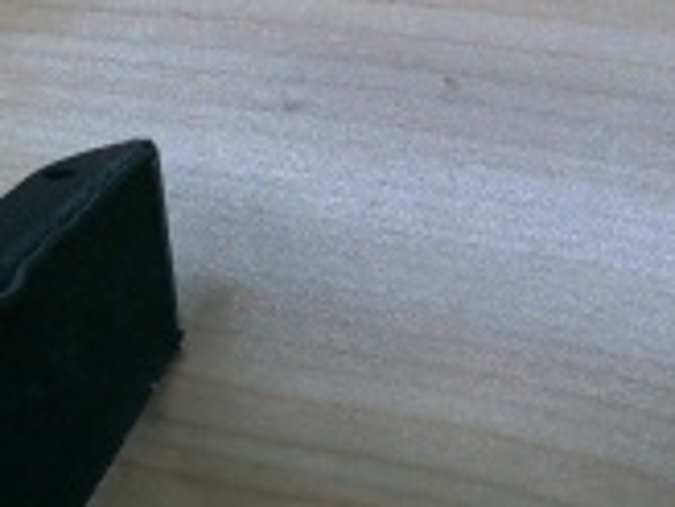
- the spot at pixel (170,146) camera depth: 4.5in
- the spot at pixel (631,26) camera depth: 4.4in
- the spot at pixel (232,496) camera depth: 3.9in
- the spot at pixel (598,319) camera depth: 3.9in
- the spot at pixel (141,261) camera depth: 3.4in
